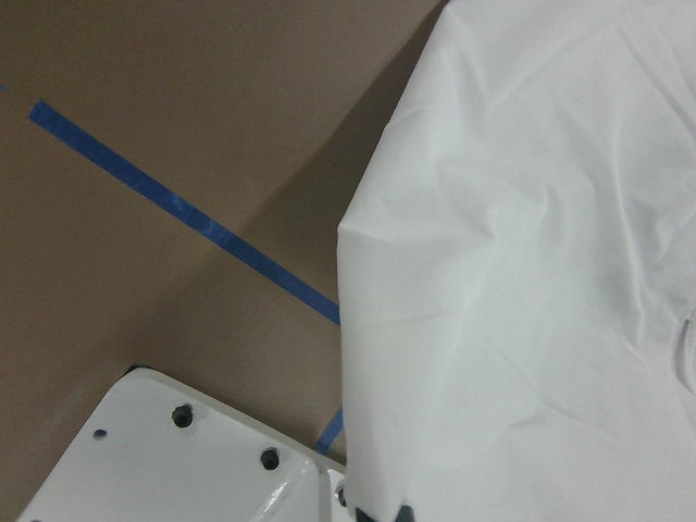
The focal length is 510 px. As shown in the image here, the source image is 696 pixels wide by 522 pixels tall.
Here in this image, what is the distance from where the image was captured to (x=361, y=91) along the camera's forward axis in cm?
27.4

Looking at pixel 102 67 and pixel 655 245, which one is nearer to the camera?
pixel 102 67

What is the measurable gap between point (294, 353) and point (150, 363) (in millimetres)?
78

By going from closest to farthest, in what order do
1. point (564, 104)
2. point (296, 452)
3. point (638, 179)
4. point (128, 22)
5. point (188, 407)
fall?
point (128, 22) < point (188, 407) < point (296, 452) < point (564, 104) < point (638, 179)

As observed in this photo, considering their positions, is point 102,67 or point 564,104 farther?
point 564,104

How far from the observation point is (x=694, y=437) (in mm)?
384

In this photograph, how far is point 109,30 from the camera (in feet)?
0.754

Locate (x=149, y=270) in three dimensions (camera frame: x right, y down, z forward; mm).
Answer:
(-102, 3, 260)

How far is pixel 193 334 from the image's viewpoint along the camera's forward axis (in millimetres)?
273

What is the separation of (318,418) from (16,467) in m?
0.160

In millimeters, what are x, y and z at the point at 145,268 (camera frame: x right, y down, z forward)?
(-104, 2, 259)

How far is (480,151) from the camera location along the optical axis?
0.296m

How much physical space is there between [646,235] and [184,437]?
1.055ft

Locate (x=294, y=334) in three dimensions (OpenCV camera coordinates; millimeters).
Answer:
(-31, 41, 291)

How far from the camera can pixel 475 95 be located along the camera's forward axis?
289 mm

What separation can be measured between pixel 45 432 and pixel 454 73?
0.291m

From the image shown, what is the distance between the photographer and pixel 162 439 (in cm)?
26.4

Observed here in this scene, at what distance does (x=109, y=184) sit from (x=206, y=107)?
0.199 ft

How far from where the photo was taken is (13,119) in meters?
0.227

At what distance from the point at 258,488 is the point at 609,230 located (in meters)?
0.279

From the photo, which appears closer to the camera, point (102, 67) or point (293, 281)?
point (102, 67)

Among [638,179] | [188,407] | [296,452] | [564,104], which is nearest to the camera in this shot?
[188,407]

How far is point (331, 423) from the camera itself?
31.0 cm
